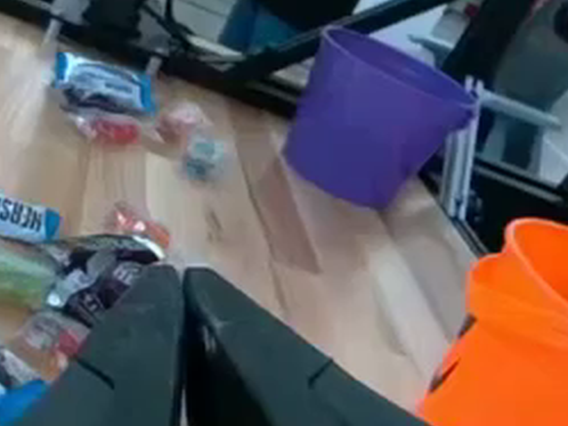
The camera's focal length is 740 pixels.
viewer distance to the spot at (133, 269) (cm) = 40
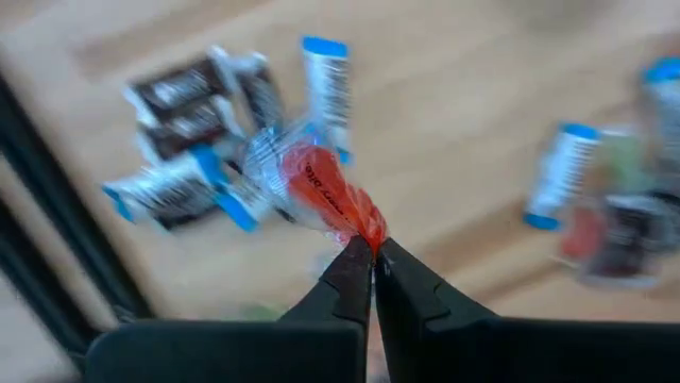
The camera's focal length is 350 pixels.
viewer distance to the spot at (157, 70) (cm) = 26
